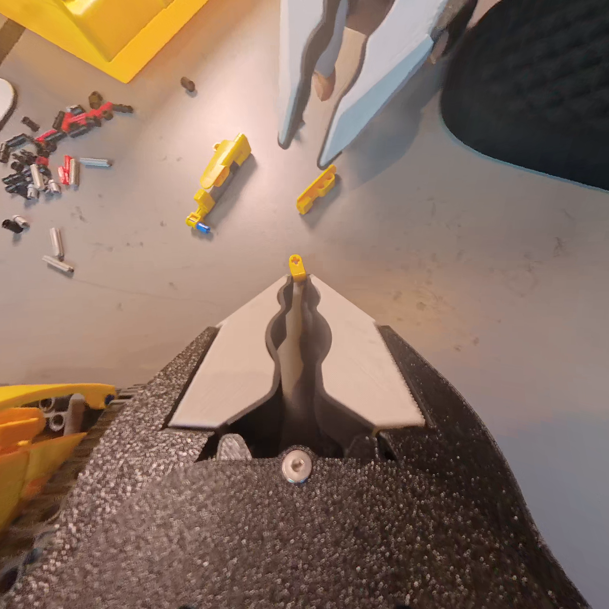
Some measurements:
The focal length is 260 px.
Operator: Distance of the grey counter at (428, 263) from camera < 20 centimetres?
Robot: yes
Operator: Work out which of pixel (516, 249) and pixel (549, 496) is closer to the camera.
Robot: pixel (549, 496)
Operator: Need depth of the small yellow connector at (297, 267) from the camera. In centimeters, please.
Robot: 14.9 centimetres
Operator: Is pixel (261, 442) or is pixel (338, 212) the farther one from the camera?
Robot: pixel (338, 212)
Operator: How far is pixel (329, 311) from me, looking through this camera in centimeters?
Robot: 10.5 centimetres
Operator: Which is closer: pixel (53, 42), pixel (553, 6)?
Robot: pixel (553, 6)
